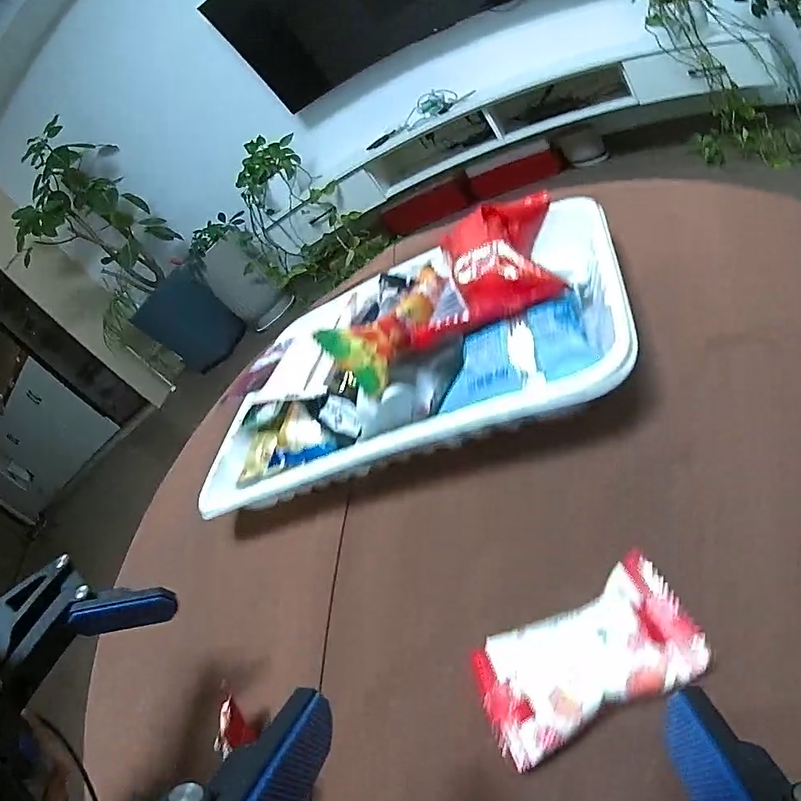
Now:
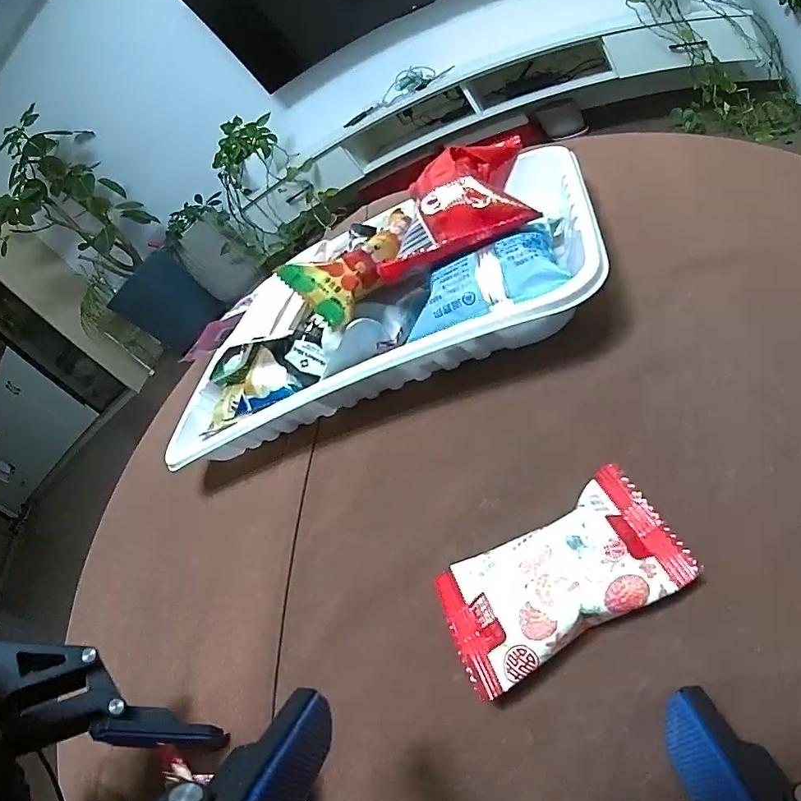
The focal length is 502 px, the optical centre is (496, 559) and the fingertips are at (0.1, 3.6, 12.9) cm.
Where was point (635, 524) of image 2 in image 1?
[656, 614]
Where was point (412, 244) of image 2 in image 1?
[444, 310]
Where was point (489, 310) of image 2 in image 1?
[521, 387]
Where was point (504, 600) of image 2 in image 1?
[534, 683]
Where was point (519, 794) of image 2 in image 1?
out of view
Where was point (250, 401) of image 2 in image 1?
[284, 454]
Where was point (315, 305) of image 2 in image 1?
[350, 368]
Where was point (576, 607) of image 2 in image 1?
[599, 692]
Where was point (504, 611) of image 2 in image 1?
[534, 692]
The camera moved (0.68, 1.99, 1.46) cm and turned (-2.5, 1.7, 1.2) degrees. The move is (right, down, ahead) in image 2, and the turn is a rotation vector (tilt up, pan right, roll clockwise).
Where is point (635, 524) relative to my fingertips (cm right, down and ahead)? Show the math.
In image 1: (656, 614)
Lens distortion: small
With the camera's turn undone = (656, 614) rotated by (2.5, -1.7, -1.2) degrees = (640, 588)
Parallax in y = 588 - 524 = 64 px
Pixels from centre = 588 - 559 = 29 px
Depth = (focal length * move down - pixels from centre * move ahead) / parallax = (502 * 1.99 - 29 * 1.46) / 64 = (998.98 - 42.34) / 64 = 956.64 / 64 = 14.9 cm
Right of the camera ≈ 4.3 cm
Down from the camera ≈ -1.1 cm
From the fingertips = (right, down, depth) - fingertips = (4.3, -1.1, 14.9) - (0.1, 3.6, 12.9) = (4.2, -4.7, 2.0) cm
Between the fingers? no
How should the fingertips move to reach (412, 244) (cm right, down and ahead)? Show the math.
In image 1: (444, 310)
Lens distortion: too large to triangulate
Estimated depth ≈ 19.4 cm
Right of the camera ≈ -3.9 cm
Down from the camera ≈ -14.4 cm
From the fingertips = (right, down, depth) - fingertips = (-3.9, -14.4, 19.4) - (0.1, 3.6, 12.9) = (-4.0, -18.0, 6.5) cm
Between the fingers? no
